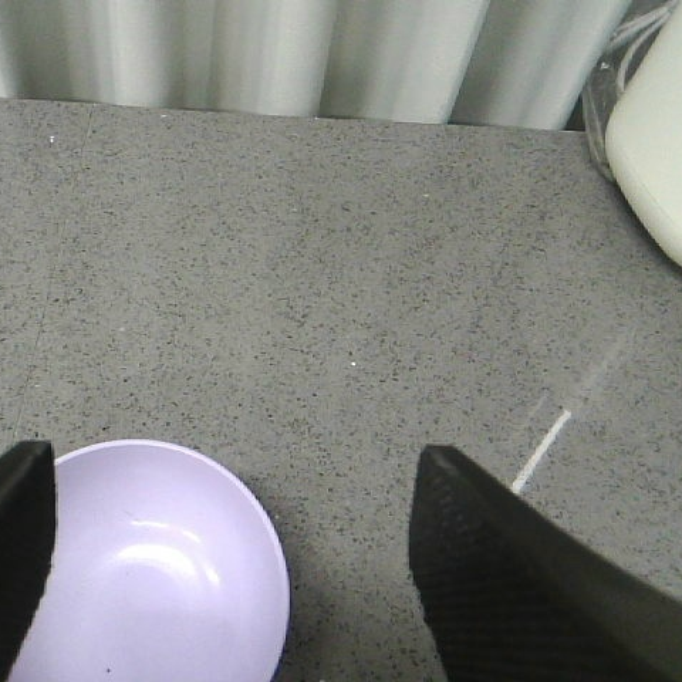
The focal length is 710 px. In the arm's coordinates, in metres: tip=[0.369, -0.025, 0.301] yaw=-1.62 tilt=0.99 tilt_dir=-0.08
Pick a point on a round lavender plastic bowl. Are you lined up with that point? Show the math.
Round lavender plastic bowl: at (157, 576)
Going straight down, the gripper lands: below the image
Gap right in the image ≈ -0.021 m
Gap up in the image ≈ 0.050 m
Image right, in the arm's axes = (cos(yaw), sin(yaw)) = (cos(-1.62), sin(-1.62)) = (-0.049, -0.999)
Image up, in the arm's axes = (-sin(yaw), cos(yaw)) = (0.999, -0.049)
Move = gap right × image right + gap up × image up = -0.021 × (-0.049, -0.999) + 0.050 × (0.999, -0.049) = (0.051, 0.019) m
New position = tip + move = (0.369, -0.025) + (0.051, 0.019) = (0.420, -0.006) m
Distance to move = √(0.051² + 0.019²) = 0.054 m
Lined up (within 0.02 m)? 0.054 ≥ 0.02, so no
